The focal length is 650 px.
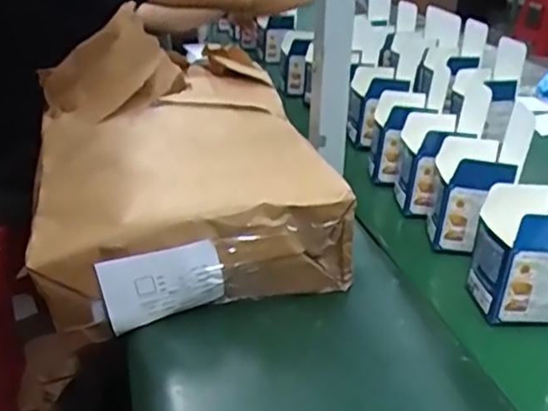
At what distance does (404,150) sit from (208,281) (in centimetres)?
38.7

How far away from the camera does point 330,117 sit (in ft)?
2.762

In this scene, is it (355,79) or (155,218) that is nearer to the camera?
(155,218)

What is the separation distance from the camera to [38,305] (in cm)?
189.4

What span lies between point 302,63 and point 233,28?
514mm

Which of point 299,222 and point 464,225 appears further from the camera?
point 464,225

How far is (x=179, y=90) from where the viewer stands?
937mm

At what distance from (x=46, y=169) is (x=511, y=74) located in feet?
2.358

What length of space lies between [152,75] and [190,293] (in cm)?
35.1

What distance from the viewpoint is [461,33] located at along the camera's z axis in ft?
3.915

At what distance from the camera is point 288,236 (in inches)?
25.45

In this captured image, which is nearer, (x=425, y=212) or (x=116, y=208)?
(x=116, y=208)

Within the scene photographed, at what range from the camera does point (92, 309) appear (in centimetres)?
62.9

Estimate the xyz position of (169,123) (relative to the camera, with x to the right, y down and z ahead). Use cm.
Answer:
(-13.5, -10.6, 85.2)

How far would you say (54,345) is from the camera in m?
1.338

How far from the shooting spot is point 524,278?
62.9 centimetres

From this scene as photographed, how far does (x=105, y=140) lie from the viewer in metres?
0.813

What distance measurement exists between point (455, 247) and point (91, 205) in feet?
1.387

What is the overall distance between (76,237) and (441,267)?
42.8 cm

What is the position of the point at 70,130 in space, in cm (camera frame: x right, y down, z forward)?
(-27.0, -10.0, 87.6)

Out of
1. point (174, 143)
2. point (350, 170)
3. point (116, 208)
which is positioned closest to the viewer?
point (116, 208)

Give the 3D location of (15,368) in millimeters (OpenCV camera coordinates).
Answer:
(-564, 357, 1451)

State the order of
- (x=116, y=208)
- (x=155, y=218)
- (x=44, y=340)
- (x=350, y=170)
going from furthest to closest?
(x=44, y=340)
(x=350, y=170)
(x=116, y=208)
(x=155, y=218)
